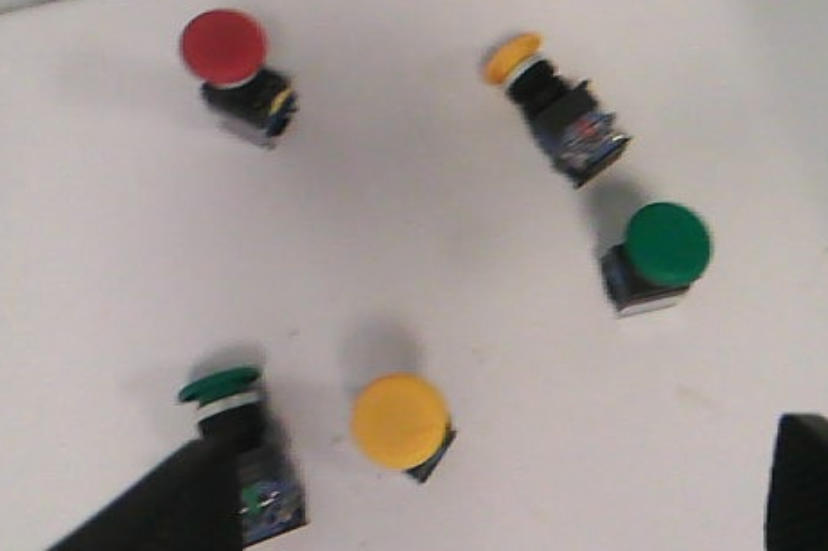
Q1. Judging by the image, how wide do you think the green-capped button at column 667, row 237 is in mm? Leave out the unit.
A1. 37

